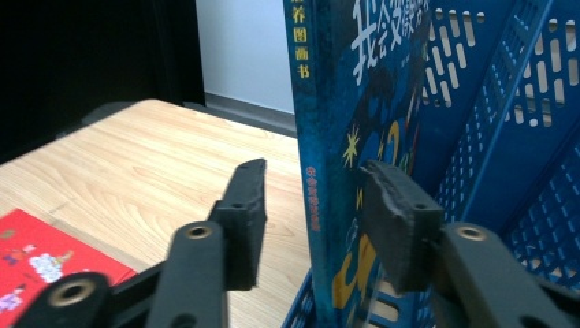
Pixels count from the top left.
(1) Which is nearest the camera out of the blue perforated file rack near [494, 137] and the blue book near [342, 103]?
Solution: The closer one is the blue book.
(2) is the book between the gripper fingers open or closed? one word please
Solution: closed
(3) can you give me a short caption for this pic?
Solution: gripper reaching around a blue book
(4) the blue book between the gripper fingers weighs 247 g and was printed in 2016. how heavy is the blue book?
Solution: 247 g
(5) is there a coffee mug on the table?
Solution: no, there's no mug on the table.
